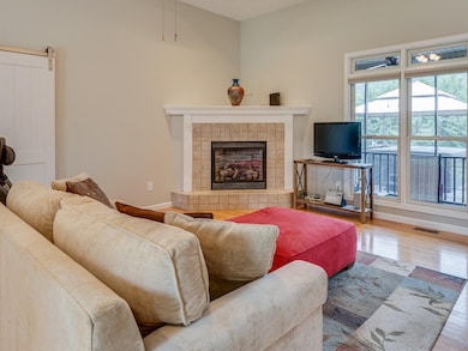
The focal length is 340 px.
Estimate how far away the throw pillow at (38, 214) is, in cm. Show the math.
Opposite edges: (7, 195), (55, 214)
True size ≈ 24.9 cm
Apparent size = √((55 − 7)² + (214 − 195)²) = 52 px
Depth = focal length × true size / apparent size = 340 × 24.9 / 52 = 162.8 cm
